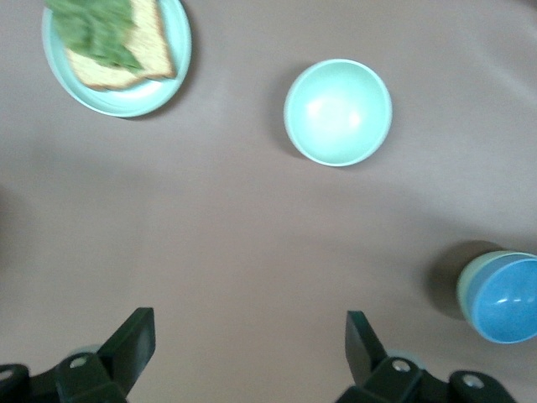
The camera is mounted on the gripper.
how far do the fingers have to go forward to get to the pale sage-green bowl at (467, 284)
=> 11.5 in ahead.
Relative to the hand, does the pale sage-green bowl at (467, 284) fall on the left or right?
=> Right, no doubt.
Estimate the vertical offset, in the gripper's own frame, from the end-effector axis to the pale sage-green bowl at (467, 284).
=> Go 3.0 in down.
